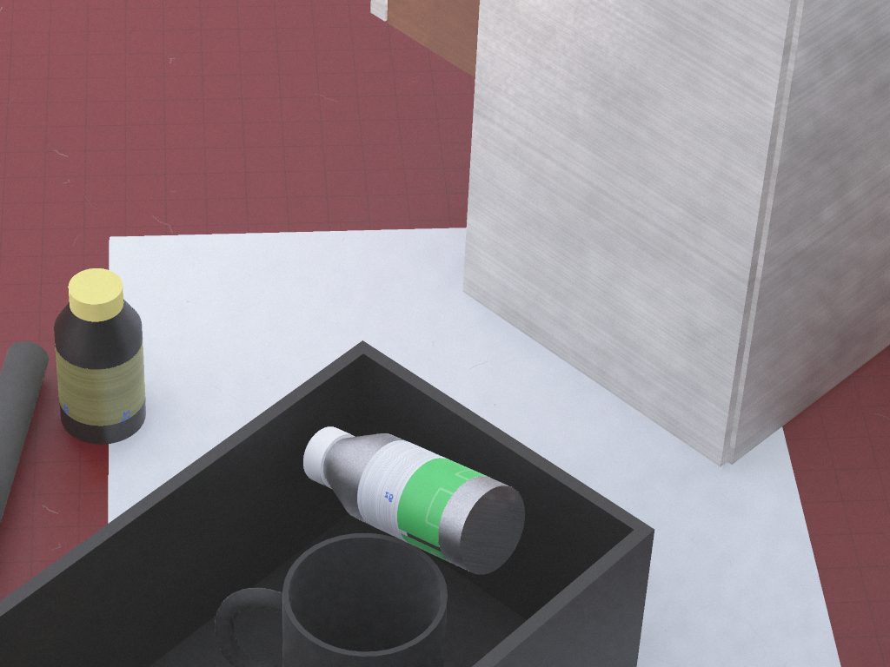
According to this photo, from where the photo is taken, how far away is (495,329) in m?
1.689

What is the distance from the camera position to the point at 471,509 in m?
1.375

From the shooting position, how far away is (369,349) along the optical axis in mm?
1497

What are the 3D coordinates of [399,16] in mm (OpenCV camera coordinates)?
(-27, -188, 1661)

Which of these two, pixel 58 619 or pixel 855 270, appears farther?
pixel 855 270

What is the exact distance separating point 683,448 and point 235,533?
287 millimetres

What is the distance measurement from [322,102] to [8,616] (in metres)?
0.584

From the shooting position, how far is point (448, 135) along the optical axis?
1825 mm

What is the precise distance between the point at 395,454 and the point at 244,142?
1.465ft

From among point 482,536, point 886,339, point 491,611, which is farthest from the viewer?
point 886,339

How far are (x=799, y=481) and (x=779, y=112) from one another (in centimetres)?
26.1

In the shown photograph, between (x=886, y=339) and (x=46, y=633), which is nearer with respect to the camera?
(x=46, y=633)

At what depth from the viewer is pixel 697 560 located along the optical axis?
155.7 cm

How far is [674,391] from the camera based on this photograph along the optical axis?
1.608 m

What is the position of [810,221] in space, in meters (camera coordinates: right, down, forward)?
(0.199, -0.061, 1.525)

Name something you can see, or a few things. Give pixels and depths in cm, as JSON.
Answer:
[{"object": "mug", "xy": [350, 607], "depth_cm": 146.0}]

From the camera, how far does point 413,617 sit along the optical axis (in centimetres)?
145.1

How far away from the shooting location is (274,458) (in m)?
1.476
